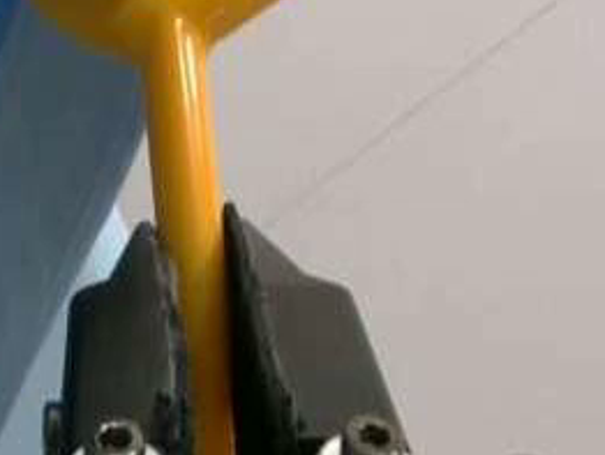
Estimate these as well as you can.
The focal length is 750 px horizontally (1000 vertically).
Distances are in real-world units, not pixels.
I want to know how far the spot at pixel x=88, y=428 is from the spot at pixel x=211, y=273. Roughly is fine. Say it as you would aloud.
Four centimetres.
I need to know if the spot at pixel x=278, y=294 is closer than 20 centimetres to the camera.
Yes.
How far is it from the spot at pixel x=312, y=370 over to the spot at pixel x=513, y=285? Roughly is fine. Say it as you would aloud.
Fifty-four centimetres.
Can you tell if the spot at pixel x=211, y=273 is closer to the camera than the spot at pixel x=513, y=285?
Yes.
Is it the case that the spot at pixel x=430, y=379 is closer to the camera than the spot at pixel x=312, y=370?
No.
Please report the distance between the lens and the spot at pixel x=105, y=414. Roughly is fine. Say it as you would aloud.
Nine centimetres.
